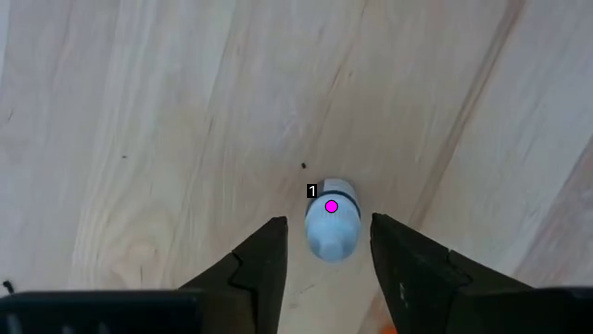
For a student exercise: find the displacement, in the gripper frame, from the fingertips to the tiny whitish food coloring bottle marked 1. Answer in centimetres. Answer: Approximately 0.0 centimeters to the right, 1.1 centimeters up and 0.8 centimeters back.
